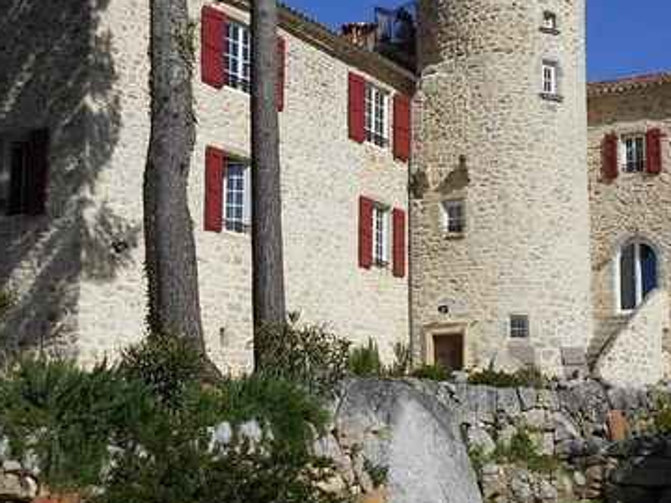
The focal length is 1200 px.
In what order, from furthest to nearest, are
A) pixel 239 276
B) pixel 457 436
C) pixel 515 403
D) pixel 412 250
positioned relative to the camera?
pixel 412 250 → pixel 239 276 → pixel 515 403 → pixel 457 436

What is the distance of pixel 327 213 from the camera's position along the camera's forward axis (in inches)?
814

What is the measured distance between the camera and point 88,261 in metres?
16.2

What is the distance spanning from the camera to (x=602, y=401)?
586 inches

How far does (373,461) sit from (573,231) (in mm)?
13606

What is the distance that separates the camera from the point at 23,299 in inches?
658

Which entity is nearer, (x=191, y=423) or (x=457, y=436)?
(x=191, y=423)

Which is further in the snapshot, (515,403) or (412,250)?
(412,250)

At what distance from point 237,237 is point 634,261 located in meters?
10.9

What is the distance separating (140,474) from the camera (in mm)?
8743

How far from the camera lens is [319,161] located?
20593 mm

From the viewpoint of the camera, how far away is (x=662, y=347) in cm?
2495

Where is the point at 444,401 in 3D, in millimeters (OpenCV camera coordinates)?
(1121, 1542, 12326)

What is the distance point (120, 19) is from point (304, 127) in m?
4.21

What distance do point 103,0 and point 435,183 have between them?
28.0 feet

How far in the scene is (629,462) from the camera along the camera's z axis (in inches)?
514

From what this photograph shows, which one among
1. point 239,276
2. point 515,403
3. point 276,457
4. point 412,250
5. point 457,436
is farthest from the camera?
point 412,250

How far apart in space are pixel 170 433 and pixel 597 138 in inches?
749

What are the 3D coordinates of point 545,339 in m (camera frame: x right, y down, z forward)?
(3.93, 1.66, 22.39)

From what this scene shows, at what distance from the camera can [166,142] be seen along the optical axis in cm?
1225

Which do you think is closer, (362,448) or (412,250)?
(362,448)

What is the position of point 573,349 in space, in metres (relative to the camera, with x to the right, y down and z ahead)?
(4.51, 1.86, 22.68)

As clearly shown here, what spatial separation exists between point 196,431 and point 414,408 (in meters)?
2.45
